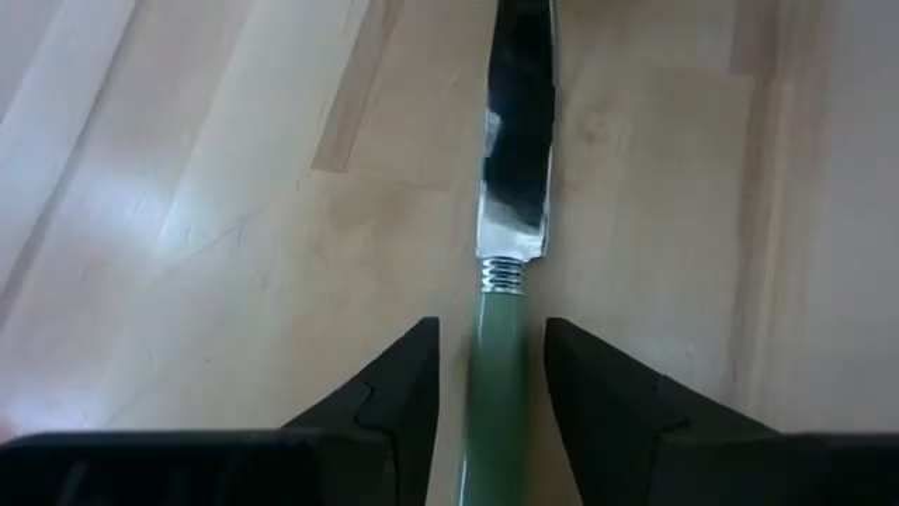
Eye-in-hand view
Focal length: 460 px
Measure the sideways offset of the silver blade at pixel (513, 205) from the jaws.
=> 0.5 cm to the right.
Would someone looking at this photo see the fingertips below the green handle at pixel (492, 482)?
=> No.
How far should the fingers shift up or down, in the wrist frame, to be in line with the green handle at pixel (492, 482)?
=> 2.4 cm down.
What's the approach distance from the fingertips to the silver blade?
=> 1.3 cm.
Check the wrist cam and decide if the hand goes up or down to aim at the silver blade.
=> Up.
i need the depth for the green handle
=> 9.8 cm.
